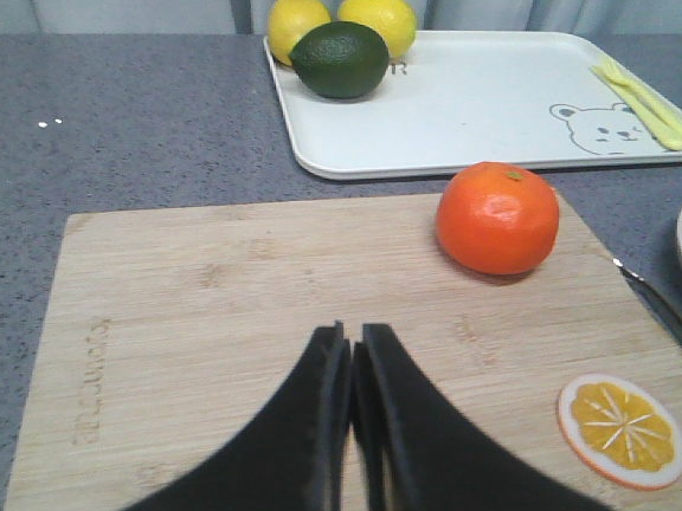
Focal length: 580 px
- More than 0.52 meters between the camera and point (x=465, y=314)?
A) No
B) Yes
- A) No
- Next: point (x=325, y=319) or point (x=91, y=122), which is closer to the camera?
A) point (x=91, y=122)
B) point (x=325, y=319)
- B) point (x=325, y=319)
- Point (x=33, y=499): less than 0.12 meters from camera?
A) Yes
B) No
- B) No
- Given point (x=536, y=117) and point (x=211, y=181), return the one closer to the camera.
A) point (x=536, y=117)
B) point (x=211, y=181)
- B) point (x=211, y=181)
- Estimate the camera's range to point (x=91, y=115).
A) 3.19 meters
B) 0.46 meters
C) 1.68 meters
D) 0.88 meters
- B) 0.46 meters
